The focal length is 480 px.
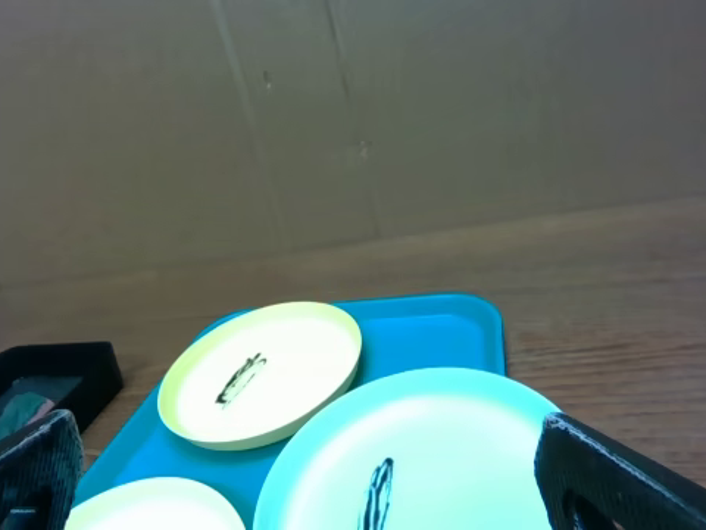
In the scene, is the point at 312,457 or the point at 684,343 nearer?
the point at 312,457

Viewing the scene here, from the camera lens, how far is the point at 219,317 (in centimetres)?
55.5

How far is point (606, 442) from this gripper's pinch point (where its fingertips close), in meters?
0.053

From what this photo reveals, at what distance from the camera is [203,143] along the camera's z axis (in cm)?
64.6

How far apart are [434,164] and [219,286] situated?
1.050 ft

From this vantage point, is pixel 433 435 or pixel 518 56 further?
pixel 518 56

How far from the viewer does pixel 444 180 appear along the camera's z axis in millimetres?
592

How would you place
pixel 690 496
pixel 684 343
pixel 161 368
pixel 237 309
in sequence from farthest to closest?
pixel 237 309, pixel 161 368, pixel 684 343, pixel 690 496

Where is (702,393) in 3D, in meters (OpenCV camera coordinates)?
(0.213, 0.079, 0.312)

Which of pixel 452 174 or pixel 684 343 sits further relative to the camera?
pixel 452 174

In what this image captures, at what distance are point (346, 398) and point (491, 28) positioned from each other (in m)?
0.409

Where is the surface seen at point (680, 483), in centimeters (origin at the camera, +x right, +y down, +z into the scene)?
(4.4, 3.0, 6.9)

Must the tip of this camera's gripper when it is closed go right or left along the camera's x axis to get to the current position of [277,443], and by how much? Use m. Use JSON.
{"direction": "left", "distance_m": 0.046}

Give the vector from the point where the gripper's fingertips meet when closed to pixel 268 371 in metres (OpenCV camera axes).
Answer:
(-0.067, 0.062, 0.331)

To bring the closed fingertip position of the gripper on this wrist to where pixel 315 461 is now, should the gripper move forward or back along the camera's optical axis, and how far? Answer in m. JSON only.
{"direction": "forward", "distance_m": 0.215}

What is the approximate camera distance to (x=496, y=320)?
1.309 feet

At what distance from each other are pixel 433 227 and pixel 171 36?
0.416 m

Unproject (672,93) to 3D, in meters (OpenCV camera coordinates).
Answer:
(0.314, -0.169, 0.500)

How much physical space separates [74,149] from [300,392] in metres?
0.579

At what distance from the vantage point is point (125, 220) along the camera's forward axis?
74.0cm

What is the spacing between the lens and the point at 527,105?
53.4 centimetres

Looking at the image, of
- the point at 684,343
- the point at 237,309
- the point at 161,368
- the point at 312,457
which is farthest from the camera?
the point at 237,309

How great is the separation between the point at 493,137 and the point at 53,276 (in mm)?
791

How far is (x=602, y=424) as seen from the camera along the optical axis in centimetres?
30.7

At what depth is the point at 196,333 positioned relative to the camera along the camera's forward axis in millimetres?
532

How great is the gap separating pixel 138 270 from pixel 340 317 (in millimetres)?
477

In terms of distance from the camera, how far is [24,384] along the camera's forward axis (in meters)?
0.512
